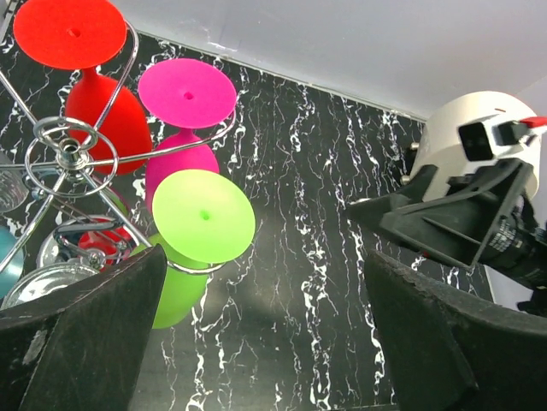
What's the depth to the spot at pixel (471, 228) in cm? Leave out the unit.
Answer:
27.0
Less than 40 cm between the lens and the spot at pixel (197, 253)? (yes/no)
Answer:
Yes
How much is the distance from the spot at pixel (374, 354) to the spot at pixel (117, 58) in cm? Leave out the unit.
Answer:
75.1
Distance of the spot at pixel (158, 283) from camera < 7.6 cm? (yes/no)
Answer:
No
